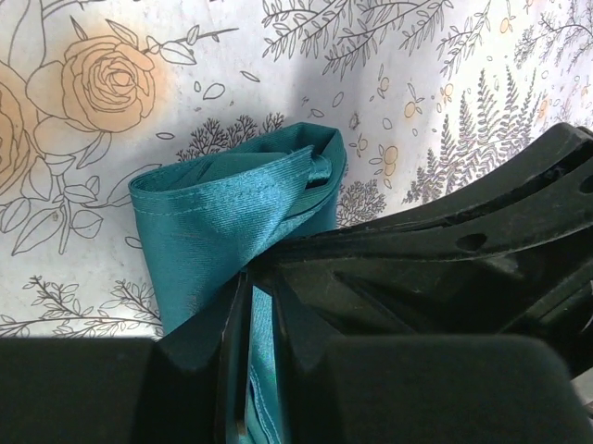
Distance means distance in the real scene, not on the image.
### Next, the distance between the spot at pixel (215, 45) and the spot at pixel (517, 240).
107mm

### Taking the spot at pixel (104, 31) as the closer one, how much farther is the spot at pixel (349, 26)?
57mm

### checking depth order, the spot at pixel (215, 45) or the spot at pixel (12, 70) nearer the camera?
The spot at pixel (12, 70)

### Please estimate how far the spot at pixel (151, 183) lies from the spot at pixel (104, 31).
43mm

